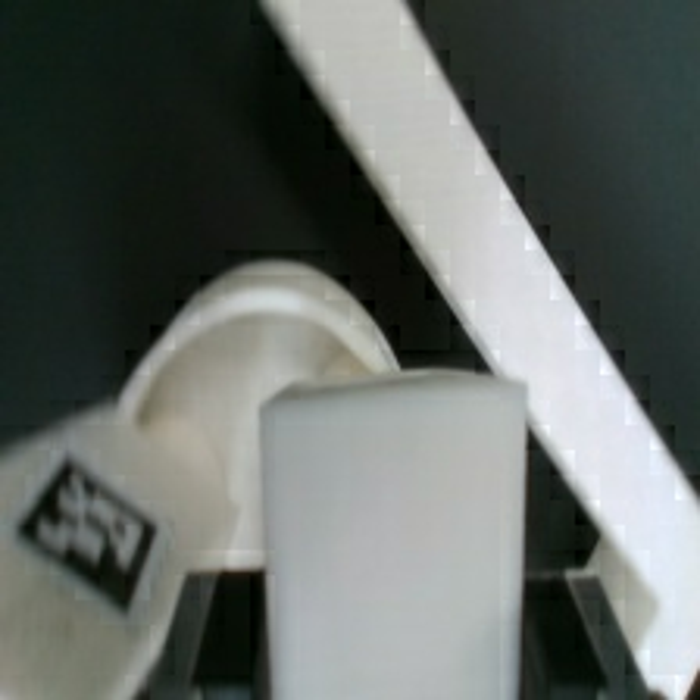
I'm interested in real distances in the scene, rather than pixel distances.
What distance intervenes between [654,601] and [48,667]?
15.5cm

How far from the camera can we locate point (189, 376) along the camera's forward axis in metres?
0.139

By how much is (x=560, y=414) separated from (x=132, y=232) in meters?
0.127

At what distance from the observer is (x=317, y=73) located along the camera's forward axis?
0.390 feet

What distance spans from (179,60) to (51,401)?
70 millimetres

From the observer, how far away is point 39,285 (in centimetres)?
14.7

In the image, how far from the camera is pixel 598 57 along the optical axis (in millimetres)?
156

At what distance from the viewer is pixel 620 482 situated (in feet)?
0.461

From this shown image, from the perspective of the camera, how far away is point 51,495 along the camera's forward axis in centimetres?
8.9

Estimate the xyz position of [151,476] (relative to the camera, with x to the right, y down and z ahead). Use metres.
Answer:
(-0.046, 0.017, 0.113)

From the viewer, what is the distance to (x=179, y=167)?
146 mm

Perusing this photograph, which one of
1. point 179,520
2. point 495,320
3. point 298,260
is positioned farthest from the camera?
point 298,260

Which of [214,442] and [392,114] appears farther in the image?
[214,442]

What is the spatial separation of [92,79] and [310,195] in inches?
2.54

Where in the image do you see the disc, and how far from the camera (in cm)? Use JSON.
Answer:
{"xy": [235, 357], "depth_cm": 14.4}

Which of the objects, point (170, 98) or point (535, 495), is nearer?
point (170, 98)

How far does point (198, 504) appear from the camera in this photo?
0.118 m

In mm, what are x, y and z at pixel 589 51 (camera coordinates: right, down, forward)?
(73, -52, 155)
